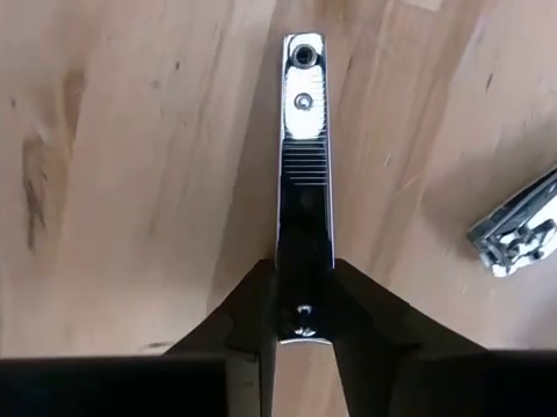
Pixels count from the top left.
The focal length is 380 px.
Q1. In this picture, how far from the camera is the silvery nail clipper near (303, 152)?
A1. 9.4 cm

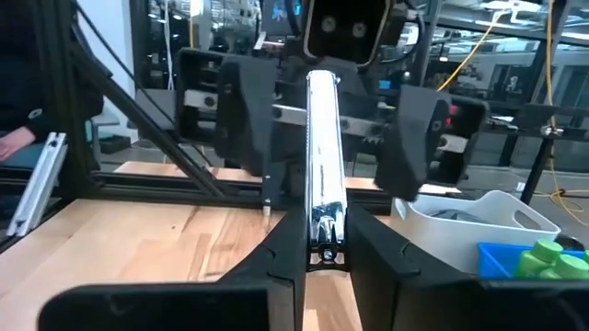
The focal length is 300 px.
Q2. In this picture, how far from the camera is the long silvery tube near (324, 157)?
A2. 10.5 cm

